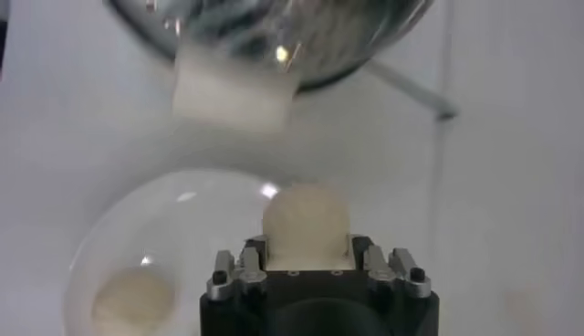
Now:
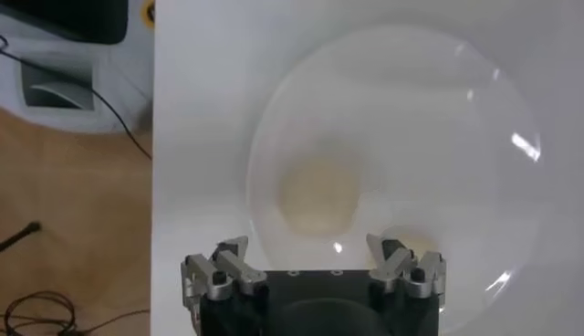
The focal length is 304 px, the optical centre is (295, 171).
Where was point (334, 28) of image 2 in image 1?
[163, 165]
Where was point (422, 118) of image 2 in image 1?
[233, 239]
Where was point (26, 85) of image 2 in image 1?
out of view
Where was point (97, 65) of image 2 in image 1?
out of view
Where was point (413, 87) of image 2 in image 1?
[227, 215]
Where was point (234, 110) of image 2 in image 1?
[62, 231]
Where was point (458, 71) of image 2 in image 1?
[263, 204]
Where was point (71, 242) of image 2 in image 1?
out of view
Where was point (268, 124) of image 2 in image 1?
[90, 247]
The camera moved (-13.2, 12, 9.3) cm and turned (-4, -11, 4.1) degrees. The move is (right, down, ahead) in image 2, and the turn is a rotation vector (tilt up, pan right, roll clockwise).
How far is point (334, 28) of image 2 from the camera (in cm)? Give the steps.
Match in image 1: (163, 165)
Lens distortion: small
Corrected for the turn = (163, 165) rotated by (4, 11, -4.1) degrees = (227, 152)
Shift in y = 152 − 28 = 124 px
Pixels from centre = 152 − 171 = -19 px
Depth = (focal length × move down − pixels from centre × move ahead) / shift = (304 × 12 − (-19) × 9.3) / 124 = (3648 − (-176.7)) / 124 = 3824.7 / 124 = 30.8 cm
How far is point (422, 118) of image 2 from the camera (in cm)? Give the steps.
Match in image 1: (233, 239)
Lens distortion: small
Corrected for the turn = (233, 239) rotated by (4, 11, -4.1) degrees = (297, 218)
Shift in x = 297 − 422 = -125 px
Pixels from centre = 297 − 295 = 2 px
Depth = (focal length × move right − pixels from centre × move ahead) / shift = (304 × (-13.2) − 2 × 9.3) / (-125) = (-4012.8 − 18.6) / (-125) = -4031.4 / (-125) = 32.3 cm
